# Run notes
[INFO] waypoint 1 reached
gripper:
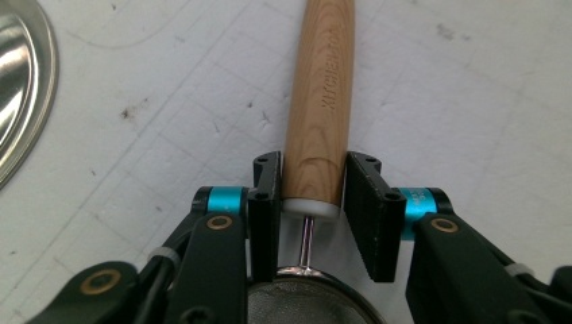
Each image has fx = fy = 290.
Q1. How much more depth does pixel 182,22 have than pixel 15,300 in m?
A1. 0.034m.

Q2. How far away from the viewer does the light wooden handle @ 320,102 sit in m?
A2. The light wooden handle @ 320,102 sits about 0.091m away.

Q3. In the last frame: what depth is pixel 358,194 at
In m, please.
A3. 0.083m.

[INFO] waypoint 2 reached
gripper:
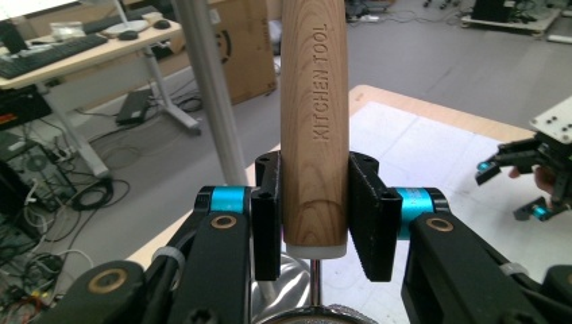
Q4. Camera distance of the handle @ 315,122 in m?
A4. About 0.094m from the camera.

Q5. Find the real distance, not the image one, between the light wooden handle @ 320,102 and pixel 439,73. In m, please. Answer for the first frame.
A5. Best guess: 0.071m.

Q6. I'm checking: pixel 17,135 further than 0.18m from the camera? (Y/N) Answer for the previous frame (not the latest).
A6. N.

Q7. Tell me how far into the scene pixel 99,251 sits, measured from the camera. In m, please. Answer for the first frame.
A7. Roughly 0.107m.

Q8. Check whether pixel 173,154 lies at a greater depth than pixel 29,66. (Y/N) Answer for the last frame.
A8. Y.

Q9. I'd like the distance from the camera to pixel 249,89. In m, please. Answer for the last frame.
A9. Around 2.107m.

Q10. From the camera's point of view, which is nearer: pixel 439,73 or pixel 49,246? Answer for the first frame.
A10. It's pixel 49,246.

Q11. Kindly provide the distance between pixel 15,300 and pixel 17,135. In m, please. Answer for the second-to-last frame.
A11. Close to 0.063m.

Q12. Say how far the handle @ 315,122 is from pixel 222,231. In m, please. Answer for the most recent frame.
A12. About 0.046m apart.

